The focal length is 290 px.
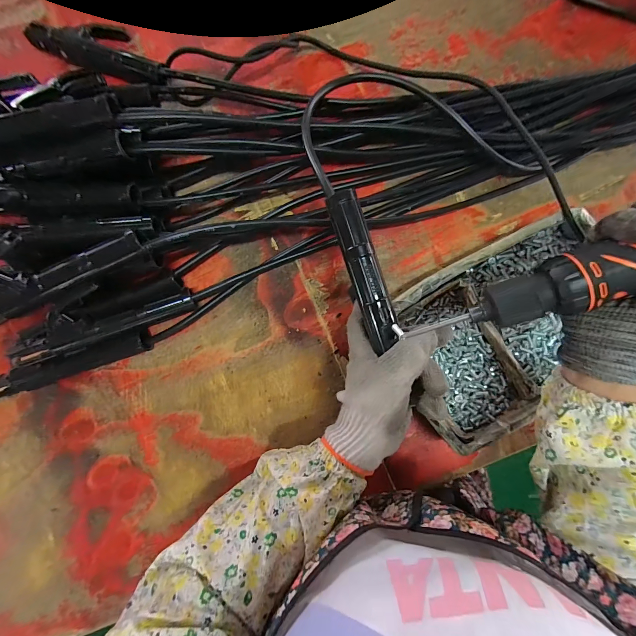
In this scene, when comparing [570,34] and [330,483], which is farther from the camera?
[570,34]

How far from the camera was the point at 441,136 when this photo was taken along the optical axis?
374 mm

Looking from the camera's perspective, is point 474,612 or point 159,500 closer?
point 474,612

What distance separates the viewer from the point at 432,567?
0.592ft

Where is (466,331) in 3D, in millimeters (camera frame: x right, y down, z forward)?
(168, 16, 333)

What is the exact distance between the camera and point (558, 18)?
0.400m

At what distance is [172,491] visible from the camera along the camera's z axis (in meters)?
0.349

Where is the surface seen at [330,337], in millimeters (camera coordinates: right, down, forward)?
(15, 25, 366)

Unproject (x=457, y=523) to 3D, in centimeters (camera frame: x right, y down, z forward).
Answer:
(10.2, 14.9, 21.4)

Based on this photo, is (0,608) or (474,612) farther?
(0,608)

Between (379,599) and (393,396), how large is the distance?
126 millimetres

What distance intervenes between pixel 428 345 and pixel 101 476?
404 millimetres

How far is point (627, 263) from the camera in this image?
17.1cm

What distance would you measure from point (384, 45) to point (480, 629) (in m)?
0.585

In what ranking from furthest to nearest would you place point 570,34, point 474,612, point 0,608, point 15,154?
point 570,34 > point 0,608 > point 15,154 > point 474,612

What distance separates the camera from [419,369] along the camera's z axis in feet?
0.812

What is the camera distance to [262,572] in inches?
8.87

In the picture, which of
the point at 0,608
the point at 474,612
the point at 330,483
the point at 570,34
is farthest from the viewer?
the point at 570,34

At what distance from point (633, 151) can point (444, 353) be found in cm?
37.5

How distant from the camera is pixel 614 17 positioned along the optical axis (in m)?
0.398

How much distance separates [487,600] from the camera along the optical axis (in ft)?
0.506

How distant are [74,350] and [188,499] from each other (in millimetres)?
216
